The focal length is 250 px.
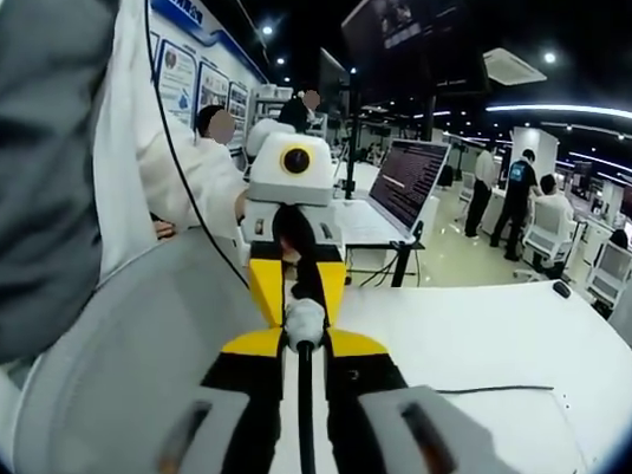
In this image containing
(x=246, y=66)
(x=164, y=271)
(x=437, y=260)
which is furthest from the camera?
(x=246, y=66)

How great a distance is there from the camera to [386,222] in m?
0.67

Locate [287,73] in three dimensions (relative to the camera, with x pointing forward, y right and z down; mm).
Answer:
(3940, -516, -3050)

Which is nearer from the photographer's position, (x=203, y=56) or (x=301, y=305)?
(x=301, y=305)

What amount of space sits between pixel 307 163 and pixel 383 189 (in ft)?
1.97

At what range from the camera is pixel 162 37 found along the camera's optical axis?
1138 mm

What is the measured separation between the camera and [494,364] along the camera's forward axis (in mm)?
371

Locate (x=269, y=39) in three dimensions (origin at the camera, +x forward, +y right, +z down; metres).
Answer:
(2.993, -0.711, -3.114)

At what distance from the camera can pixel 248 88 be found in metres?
3.33

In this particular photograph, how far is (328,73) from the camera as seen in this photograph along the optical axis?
1125 millimetres

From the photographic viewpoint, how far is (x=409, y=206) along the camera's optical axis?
594mm

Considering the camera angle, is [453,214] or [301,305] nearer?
[301,305]

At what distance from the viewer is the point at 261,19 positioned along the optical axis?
2415 mm

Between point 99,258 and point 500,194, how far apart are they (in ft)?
13.41

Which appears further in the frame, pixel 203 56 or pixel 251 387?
pixel 203 56

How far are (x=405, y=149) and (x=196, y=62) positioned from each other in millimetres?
2202

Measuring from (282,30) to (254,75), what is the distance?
0.95 metres

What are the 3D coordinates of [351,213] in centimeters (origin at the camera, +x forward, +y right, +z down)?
(73.1, 10.5, -6.9)

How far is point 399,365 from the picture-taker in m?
0.40

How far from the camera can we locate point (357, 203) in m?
0.82

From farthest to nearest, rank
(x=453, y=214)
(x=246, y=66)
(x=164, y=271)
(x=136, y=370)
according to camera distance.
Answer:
(x=453, y=214) > (x=246, y=66) > (x=164, y=271) > (x=136, y=370)

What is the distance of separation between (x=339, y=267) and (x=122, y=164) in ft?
0.85

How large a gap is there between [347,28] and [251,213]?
849 mm
